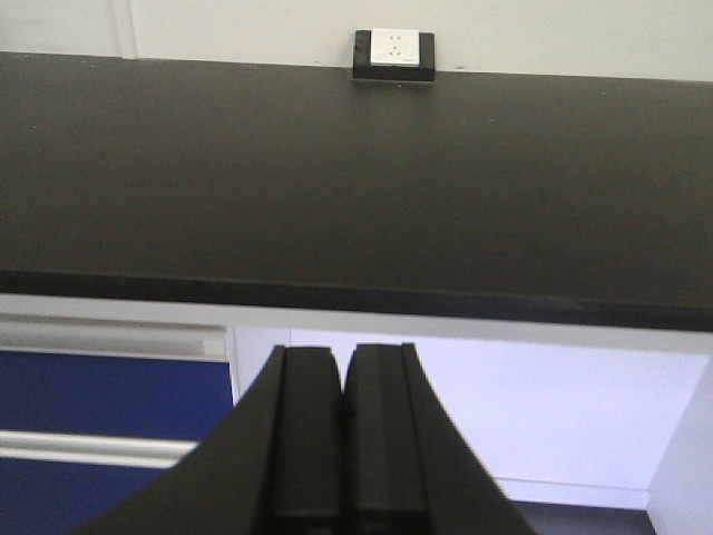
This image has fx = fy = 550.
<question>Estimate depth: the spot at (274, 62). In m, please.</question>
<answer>1.065</answer>
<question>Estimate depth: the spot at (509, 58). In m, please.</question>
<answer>1.048</answer>
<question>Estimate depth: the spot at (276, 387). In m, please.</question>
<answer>0.097</answer>
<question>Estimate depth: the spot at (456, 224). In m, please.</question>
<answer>0.505</answer>
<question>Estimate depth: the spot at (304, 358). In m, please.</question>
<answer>0.110</answer>
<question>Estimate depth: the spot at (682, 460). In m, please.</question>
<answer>0.952</answer>
